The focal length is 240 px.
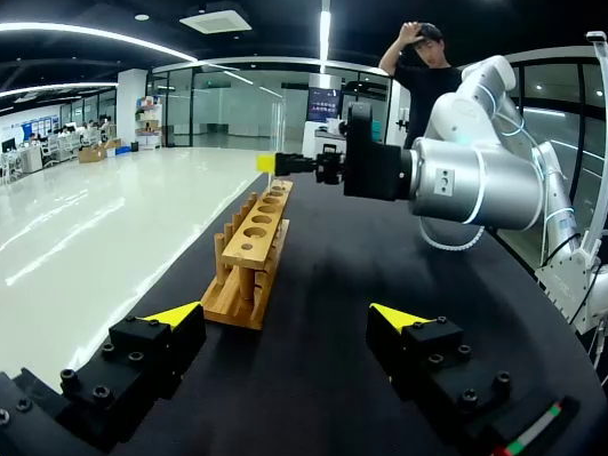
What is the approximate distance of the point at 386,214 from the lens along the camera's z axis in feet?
1.900

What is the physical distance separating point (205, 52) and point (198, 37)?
2.692ft

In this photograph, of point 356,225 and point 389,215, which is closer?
point 356,225

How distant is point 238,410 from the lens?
141 millimetres

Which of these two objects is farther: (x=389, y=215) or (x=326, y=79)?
(x=326, y=79)

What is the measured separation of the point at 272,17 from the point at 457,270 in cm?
449.5

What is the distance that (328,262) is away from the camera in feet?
1.169

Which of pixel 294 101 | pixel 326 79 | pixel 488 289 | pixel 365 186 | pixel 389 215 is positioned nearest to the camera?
pixel 365 186

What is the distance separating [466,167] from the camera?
0.214m

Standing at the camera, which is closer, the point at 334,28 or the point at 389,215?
the point at 389,215

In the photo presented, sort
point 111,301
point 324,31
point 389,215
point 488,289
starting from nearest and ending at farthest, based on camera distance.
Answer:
point 488,289
point 389,215
point 111,301
point 324,31

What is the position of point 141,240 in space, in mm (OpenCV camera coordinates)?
(-1425, 123, 1764)

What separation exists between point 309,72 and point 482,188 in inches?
245.64

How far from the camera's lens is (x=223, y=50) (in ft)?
13.876

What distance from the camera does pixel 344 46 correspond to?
12.392 ft

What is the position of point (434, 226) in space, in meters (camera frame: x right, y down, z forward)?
(0.322, 0.000, 0.530)

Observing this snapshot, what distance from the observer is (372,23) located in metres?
2.731

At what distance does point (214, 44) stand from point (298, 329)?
5.743m

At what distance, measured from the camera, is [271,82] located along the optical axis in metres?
5.237

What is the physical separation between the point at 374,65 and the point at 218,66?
395.1cm

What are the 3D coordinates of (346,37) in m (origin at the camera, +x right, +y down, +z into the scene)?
(0.836, -3.519, 3.376)

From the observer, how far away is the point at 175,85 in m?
5.109

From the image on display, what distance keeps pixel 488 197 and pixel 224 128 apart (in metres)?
6.444
